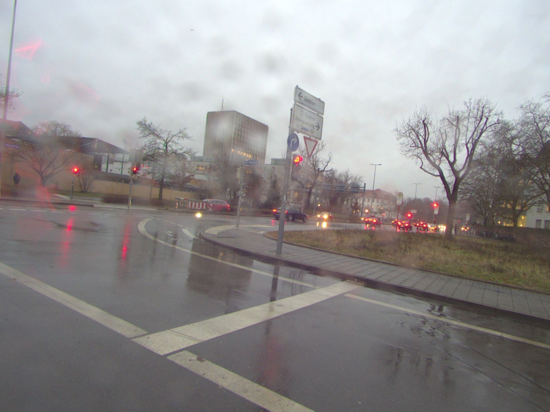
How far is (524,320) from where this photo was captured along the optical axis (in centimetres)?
652

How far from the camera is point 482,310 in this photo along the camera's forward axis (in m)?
6.94

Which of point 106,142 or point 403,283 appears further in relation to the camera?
point 106,142

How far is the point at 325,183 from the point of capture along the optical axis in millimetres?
72582

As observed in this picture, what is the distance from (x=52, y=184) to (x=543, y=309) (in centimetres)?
5831

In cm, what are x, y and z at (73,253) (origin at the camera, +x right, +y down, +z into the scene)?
(-454, 104, 791)

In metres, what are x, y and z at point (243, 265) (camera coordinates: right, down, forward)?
(-0.81, 1.50, 8.83)

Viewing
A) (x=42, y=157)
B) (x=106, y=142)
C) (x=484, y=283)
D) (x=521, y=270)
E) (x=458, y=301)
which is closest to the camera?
(x=458, y=301)

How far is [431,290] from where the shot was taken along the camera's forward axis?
307 inches

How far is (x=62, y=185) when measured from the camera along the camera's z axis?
5219 cm

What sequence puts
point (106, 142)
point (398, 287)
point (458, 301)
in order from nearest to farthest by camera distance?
point (458, 301) < point (398, 287) < point (106, 142)

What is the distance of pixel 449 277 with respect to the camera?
976 centimetres

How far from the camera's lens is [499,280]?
9428mm

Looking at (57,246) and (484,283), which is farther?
(484,283)

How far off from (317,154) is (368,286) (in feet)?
16.4

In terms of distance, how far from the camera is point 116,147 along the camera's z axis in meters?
75.1

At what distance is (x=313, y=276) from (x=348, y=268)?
1584 millimetres

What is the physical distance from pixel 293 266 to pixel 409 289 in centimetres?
328

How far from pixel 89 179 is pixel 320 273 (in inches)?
1955

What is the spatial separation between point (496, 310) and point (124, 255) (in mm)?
8454

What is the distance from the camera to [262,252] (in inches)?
432

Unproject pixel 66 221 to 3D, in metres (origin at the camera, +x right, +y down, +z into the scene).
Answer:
(-8.05, 0.57, 13.60)
